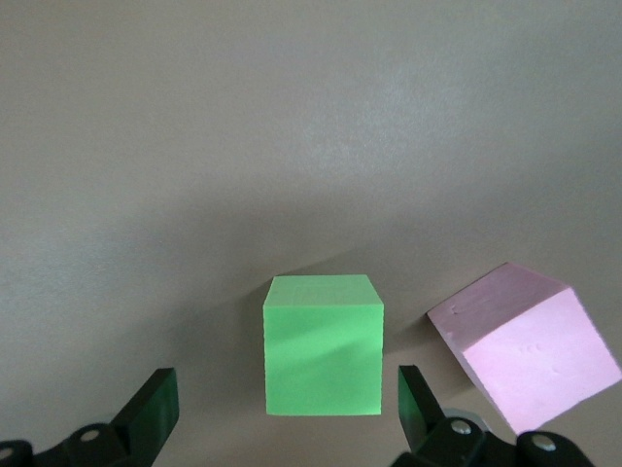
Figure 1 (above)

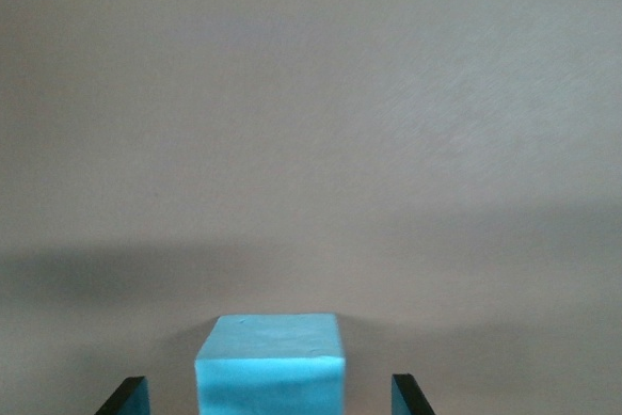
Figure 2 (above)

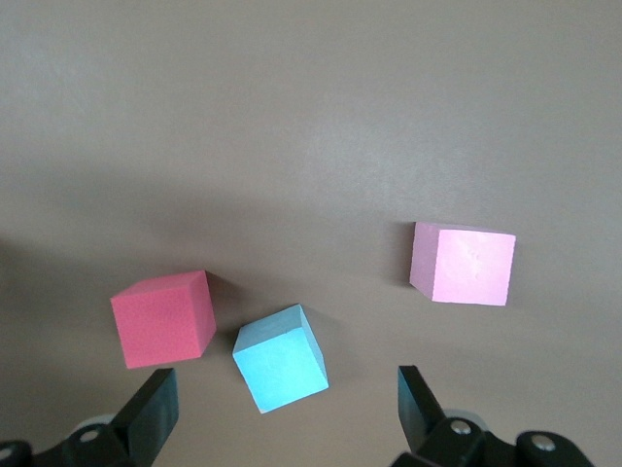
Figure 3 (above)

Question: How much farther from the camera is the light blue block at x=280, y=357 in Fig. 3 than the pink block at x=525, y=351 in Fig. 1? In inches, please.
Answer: 4.2 inches

